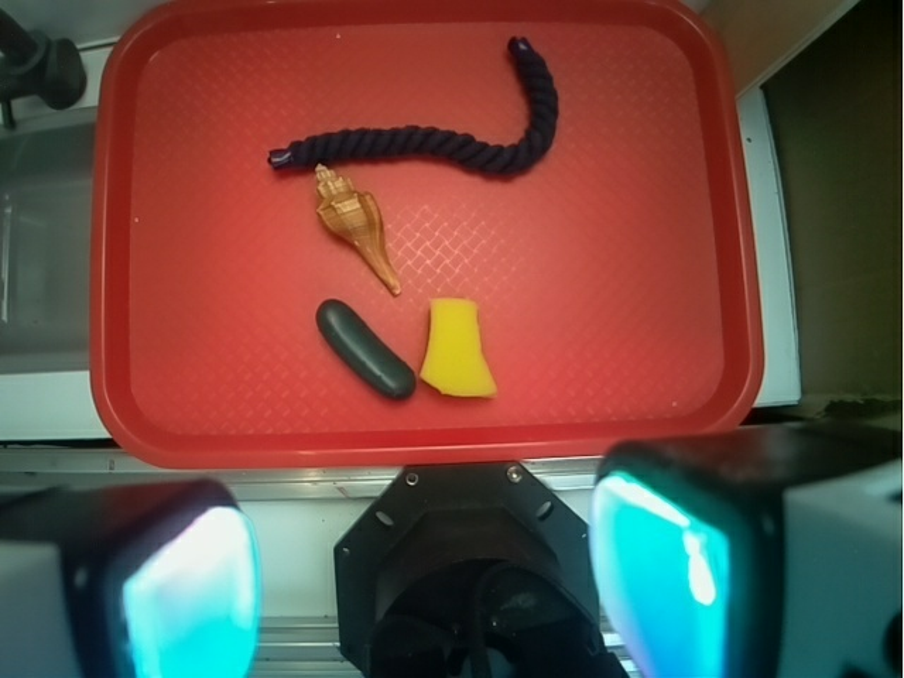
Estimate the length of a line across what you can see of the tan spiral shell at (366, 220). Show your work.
True size ~ 2.8 cm
Opposite edges: (346, 241), (379, 208)
Size in the image = sqrt((379 - 346)**2 + (241 - 208)**2) = 47 px
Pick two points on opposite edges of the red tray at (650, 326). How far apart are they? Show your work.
True size ~ 40.8 cm
Opposite edges: (92, 234), (752, 234)
Size in the image = 752 - 92 = 660 px
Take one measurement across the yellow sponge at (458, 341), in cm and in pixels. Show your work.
True size ~ 5.7 cm
Opposite edges: (458, 298), (458, 396)
Size in the image = 396 - 298 = 98 px
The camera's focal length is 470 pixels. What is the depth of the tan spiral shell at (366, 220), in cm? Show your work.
Depth = focal length * true size / size in the image = 470 * 2.8 / 47 = 28.0 cm
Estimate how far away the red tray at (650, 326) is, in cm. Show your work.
Depth = focal length * true size / size in the image = 470 * 40.8 / 660 = 29.1 cm
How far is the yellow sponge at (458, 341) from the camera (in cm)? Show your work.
Depth = focal length * true size / size in the image = 470 * 5.7 / 98 = 27.3 cm
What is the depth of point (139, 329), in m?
0.282
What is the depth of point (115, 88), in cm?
27.6
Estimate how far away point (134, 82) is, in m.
0.286
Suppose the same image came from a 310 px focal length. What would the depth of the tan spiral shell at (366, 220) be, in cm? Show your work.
Depth = focal length * true size / size in the image = 310 * 2.8 / 47 = 18.5 cm
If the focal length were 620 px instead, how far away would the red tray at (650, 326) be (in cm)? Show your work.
Depth = focal length * true size / size in the image = 620 * 40.8 / 660 = 38.3 cm
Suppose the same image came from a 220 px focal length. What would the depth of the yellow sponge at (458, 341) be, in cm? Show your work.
Depth = focal length * true size / size in the image = 220 * 5.7 / 98 = 12.8 cm
